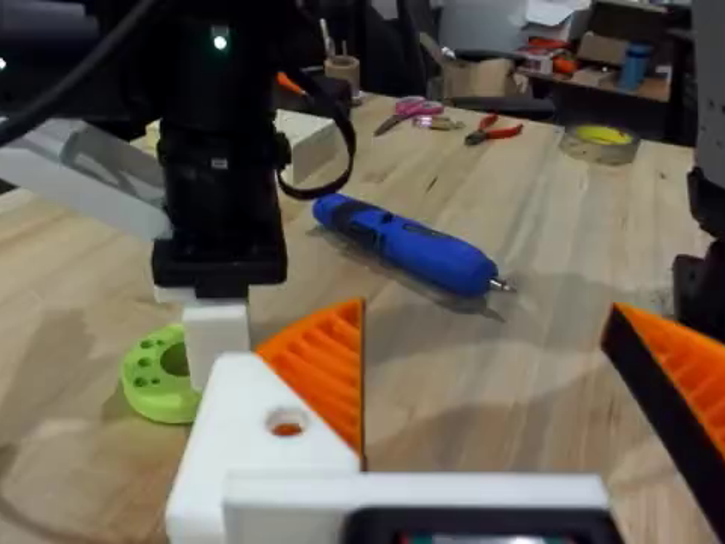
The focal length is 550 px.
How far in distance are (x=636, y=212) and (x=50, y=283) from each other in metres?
0.626

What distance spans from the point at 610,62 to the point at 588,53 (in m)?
0.102

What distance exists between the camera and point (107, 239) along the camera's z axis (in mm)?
543

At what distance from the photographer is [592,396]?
0.395m

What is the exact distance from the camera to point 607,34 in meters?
2.194

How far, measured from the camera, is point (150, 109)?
23.8cm

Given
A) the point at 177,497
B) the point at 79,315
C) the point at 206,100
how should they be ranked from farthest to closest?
the point at 79,315, the point at 206,100, the point at 177,497

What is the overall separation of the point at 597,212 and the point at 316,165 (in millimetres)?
347

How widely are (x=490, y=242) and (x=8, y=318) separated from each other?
44.5 cm

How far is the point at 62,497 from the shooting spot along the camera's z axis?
1.005 feet

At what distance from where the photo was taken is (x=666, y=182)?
731 mm

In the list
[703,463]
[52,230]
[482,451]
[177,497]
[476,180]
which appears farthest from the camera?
[476,180]

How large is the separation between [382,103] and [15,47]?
811mm

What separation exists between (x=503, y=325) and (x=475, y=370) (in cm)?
6.5

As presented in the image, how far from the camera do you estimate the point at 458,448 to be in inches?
13.83

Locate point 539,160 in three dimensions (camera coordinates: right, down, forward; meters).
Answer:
(0.250, -0.156, 0.781)

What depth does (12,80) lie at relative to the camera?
0.218 meters

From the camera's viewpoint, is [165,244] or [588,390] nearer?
[165,244]

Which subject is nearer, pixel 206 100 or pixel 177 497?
pixel 177 497

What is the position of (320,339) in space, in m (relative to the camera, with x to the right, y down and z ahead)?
(-0.013, 0.021, 0.172)

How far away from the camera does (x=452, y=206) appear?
0.647 m

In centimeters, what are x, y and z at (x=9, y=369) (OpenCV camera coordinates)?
(-25.2, 7.0, 38.8)

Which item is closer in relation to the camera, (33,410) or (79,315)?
(33,410)
